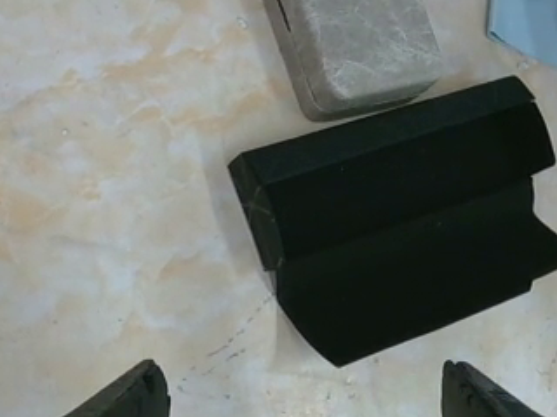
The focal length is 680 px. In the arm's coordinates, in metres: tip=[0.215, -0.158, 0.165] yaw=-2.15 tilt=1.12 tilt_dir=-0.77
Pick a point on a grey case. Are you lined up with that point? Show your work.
Grey case: pixel (348, 14)
Where the gripper would land, going straight down: (181, 409)
Gap right in the picture: about 0.062 m
Gap up in the picture: about 0.177 m
Picture right, in the arm's axes = (cos(yaw), sin(yaw)) = (cos(-2.15), sin(-2.15)) = (-0.547, -0.837)
Picture up, in the arm's axes = (-sin(yaw), cos(yaw)) = (0.837, -0.547)
Move = gap right * picture right + gap up * picture up = 0.062 * (-0.547, -0.837) + 0.177 * (0.837, -0.547) = (0.114, -0.149) m
New position = tip + move = (0.215, -0.158) + (0.114, -0.149) = (0.329, -0.307) m
Length of the move = sqrt(0.114^2 + (-0.149)^2) = 0.188 m
Lined up (within 0.02 m)? 0.188 >= 0.02, so no
